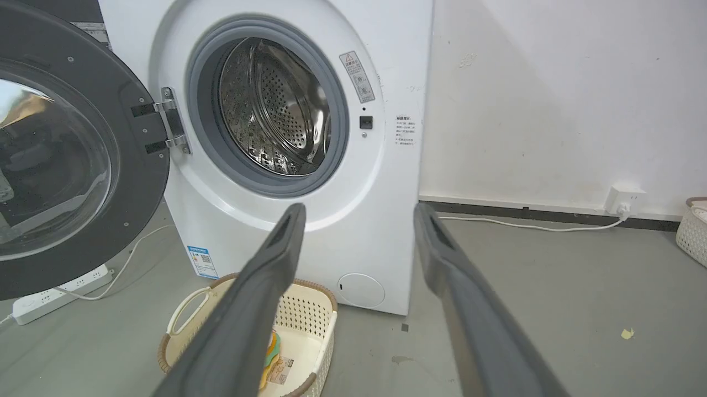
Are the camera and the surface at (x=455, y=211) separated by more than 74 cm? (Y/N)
Y.
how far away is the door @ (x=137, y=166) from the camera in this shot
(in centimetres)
Roughly 51.6 cm from the viewpoint.
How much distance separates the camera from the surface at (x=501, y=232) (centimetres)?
About 95.5 cm from the camera.
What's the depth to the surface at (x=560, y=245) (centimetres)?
Roughly 87.3 cm.
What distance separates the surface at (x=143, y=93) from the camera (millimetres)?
498 mm.
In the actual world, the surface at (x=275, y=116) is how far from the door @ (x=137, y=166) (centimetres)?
Straight line: 40.8 cm.
